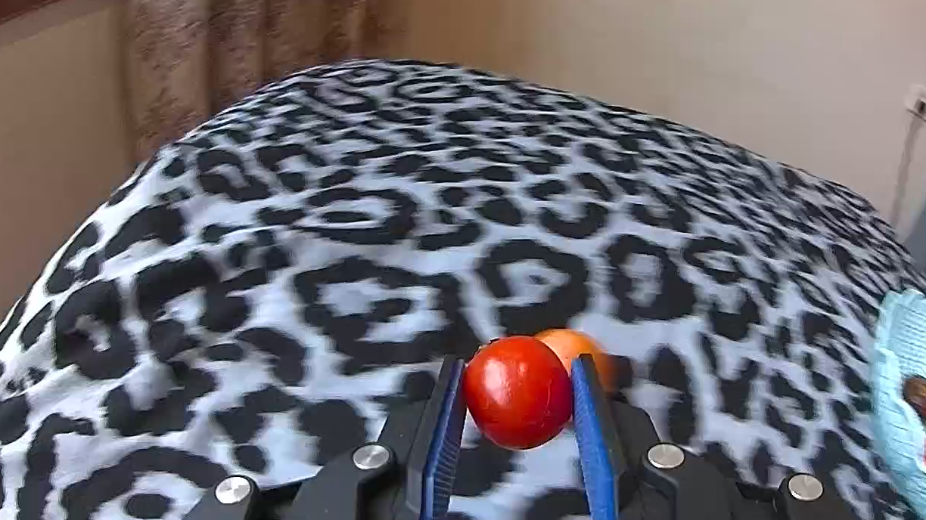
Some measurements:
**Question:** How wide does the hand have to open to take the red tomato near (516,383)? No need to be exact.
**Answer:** ~3 cm

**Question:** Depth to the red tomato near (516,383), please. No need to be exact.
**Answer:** ~11 cm

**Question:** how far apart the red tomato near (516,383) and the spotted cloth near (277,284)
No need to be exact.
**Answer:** ~16 cm

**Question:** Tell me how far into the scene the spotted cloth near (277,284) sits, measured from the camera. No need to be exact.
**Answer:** ~21 cm

